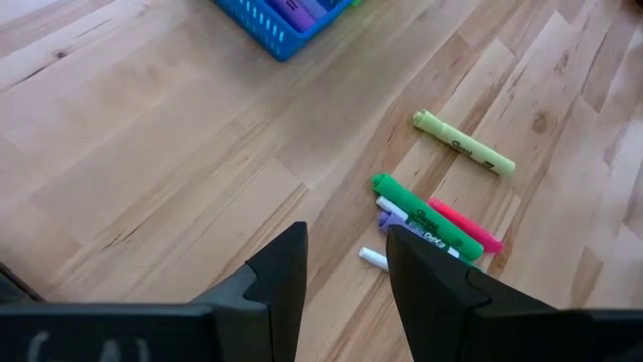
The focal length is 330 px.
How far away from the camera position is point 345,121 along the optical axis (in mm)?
304

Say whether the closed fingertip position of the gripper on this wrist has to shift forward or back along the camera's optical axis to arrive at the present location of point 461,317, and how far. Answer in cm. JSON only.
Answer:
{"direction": "back", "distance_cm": 4.7}

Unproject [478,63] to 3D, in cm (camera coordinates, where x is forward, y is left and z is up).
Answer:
(38.7, -18.6, 14.4)

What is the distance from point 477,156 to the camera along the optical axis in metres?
0.331

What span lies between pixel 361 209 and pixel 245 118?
4.95 inches

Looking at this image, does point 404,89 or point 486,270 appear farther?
point 404,89

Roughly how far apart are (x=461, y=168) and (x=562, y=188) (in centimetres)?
14.5

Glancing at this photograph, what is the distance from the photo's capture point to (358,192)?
28.9cm

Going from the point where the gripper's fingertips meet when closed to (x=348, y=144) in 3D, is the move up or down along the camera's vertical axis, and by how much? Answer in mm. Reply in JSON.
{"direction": "up", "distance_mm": 55}

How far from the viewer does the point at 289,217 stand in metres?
0.263

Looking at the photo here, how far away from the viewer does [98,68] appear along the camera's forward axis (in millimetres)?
244

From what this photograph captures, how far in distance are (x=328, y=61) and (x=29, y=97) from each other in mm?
235

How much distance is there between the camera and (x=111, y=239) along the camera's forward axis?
218 millimetres

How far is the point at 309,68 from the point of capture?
30.7 centimetres

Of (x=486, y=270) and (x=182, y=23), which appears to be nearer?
(x=182, y=23)

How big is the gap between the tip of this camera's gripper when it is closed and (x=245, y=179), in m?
0.168

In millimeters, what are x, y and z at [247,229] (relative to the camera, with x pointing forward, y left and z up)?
(249, 58, -35)

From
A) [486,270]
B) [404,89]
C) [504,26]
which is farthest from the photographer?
[504,26]

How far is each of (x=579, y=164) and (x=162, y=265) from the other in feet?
1.543

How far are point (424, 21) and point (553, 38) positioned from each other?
221 millimetres

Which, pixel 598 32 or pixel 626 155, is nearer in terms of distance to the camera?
pixel 626 155

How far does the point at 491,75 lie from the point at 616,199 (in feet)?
0.735

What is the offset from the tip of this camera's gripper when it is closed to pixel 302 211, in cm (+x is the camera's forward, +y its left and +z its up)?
(15.8, 2.7, -0.4)

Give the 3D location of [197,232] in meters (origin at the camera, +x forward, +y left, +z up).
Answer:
(0.237, 0.092, -0.036)

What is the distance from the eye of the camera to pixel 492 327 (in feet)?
0.175

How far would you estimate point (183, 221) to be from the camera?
0.236m

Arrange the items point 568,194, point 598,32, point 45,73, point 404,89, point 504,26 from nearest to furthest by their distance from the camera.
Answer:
point 45,73 → point 404,89 → point 568,194 → point 504,26 → point 598,32
